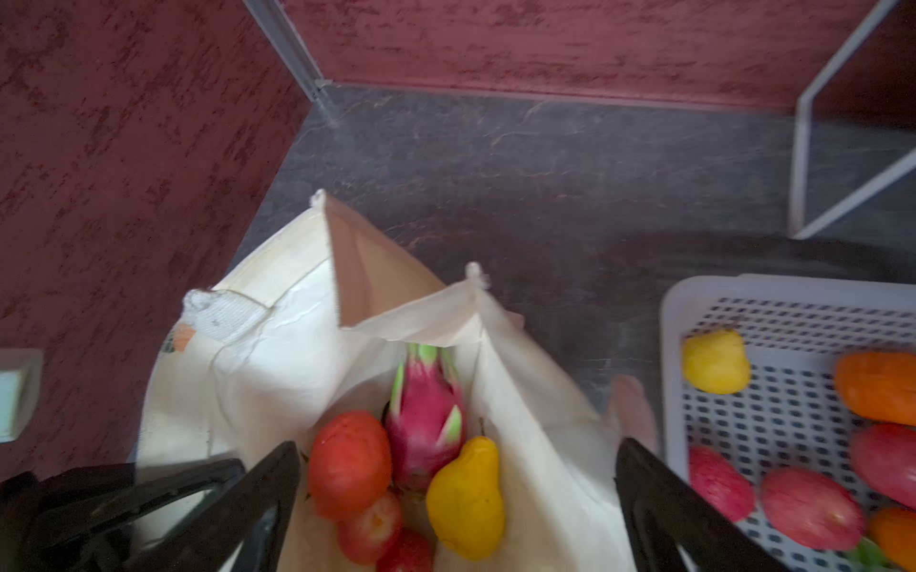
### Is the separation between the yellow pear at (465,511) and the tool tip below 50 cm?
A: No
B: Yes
B: Yes

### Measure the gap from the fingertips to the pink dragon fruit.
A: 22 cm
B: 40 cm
A: 22 cm

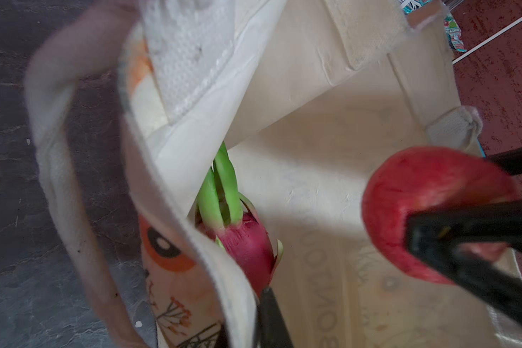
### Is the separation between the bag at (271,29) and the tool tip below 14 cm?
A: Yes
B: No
A: Yes

